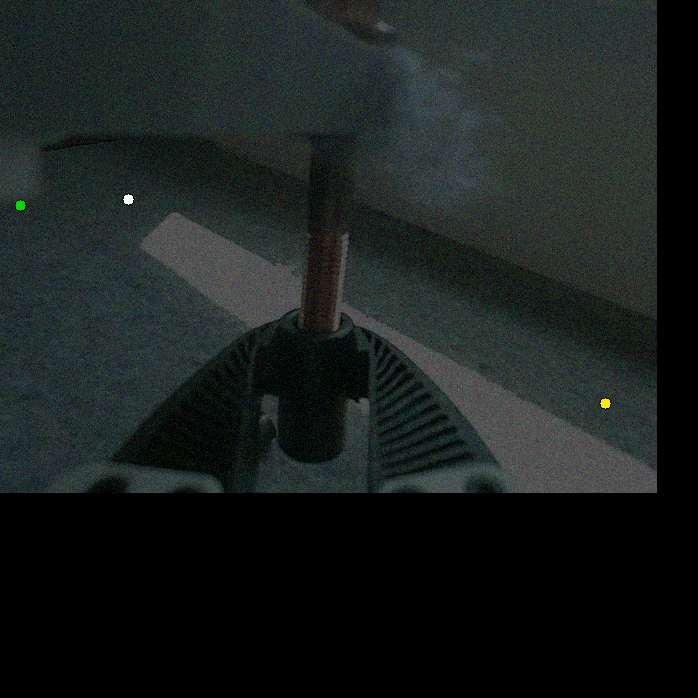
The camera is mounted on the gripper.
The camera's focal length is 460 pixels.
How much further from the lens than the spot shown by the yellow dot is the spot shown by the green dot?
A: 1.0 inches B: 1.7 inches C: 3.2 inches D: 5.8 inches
D: 5.8 inches

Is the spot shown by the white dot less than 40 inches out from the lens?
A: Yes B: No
A: Yes

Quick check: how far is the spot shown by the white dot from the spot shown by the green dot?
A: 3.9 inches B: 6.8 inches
A: 3.9 inches

